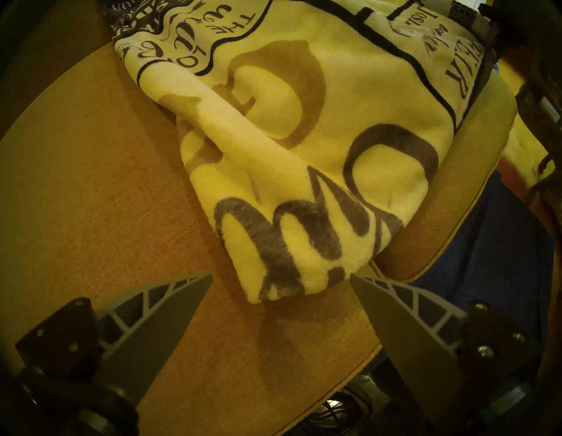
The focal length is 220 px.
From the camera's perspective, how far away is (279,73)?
0.201 metres

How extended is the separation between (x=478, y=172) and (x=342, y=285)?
0.250 metres

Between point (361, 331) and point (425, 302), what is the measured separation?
0.419ft

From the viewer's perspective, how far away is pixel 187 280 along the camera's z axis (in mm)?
93

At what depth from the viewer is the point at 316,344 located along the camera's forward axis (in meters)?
0.167

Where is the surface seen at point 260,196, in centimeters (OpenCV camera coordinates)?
(-1.4, -1.5, 14.9)

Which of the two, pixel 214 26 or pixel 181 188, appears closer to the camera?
pixel 181 188

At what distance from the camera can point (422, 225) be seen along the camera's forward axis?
0.724 ft

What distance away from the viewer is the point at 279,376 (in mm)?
155

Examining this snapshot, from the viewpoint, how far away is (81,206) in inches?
6.98

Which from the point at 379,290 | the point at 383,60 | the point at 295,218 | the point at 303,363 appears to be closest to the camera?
the point at 379,290

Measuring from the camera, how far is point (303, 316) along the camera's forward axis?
170 millimetres

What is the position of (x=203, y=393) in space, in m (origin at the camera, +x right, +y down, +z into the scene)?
(-0.058, 0.131, 0.140)

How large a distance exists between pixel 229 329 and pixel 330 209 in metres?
0.117

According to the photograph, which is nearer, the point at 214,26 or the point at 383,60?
the point at 383,60

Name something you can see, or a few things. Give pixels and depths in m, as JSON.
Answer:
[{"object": "cushion", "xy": [91, 198], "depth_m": 0.181}]

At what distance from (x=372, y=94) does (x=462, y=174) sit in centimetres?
15.4

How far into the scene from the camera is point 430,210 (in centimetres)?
22.1
